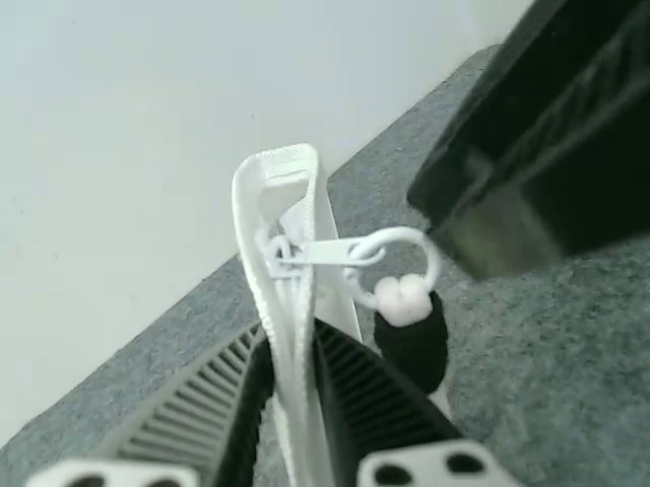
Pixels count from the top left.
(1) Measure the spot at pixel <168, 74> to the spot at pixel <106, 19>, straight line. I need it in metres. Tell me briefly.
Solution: 0.073 m or so.
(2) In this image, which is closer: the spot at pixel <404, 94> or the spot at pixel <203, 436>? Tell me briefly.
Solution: The spot at pixel <203, 436>, it seems.
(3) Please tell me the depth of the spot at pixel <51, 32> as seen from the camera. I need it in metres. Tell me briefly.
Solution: Somewhere near 0.413 m.
